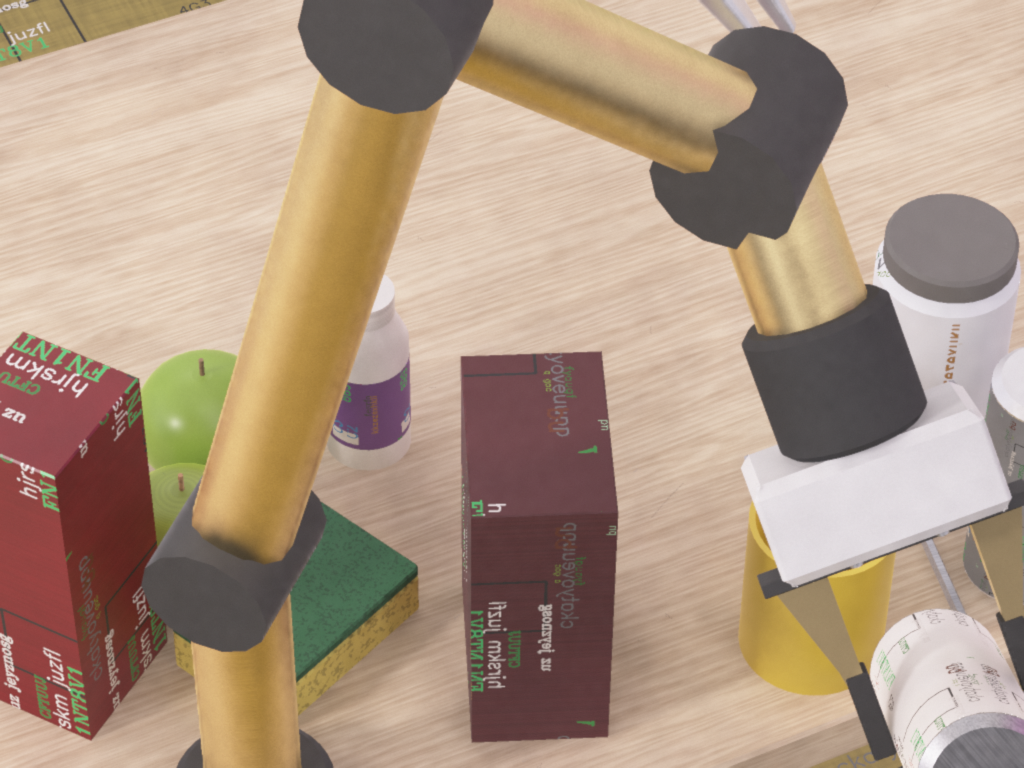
- Which one is deeper in the image, the spot at (140,310) or the box near (73,536)?
- the spot at (140,310)
- Give me the direct distance from the spot at (416,182) to the box near (73,536).
- 0.42 meters
- how far away is the bottle near (376,393) from the camera in this shot
- 1.63 meters
- Which is farther out, the spot at (416,182) or the spot at (760,603)?
- the spot at (416,182)
- how far away is the spot at (206,679) from the camera in this shot
- 1.42 meters
- What's the range from the camera to the spot at (146,155)?
- 1.83 meters
- Estimate the distance that separates the spot at (146,155) and the bottle near (376,393).
- 0.27 meters
